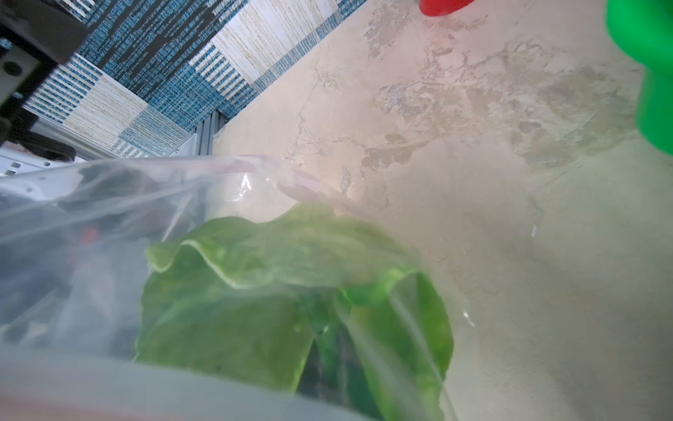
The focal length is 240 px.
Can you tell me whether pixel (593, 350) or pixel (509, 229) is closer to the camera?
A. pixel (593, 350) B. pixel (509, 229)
A
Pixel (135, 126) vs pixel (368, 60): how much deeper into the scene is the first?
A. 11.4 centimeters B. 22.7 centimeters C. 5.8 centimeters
B
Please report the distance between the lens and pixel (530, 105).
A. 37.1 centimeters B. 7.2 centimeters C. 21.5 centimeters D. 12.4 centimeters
C
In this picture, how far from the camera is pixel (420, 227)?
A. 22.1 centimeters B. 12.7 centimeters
A
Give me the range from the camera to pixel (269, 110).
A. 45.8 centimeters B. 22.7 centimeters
A
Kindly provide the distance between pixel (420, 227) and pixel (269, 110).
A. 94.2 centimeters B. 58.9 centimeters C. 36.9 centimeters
C
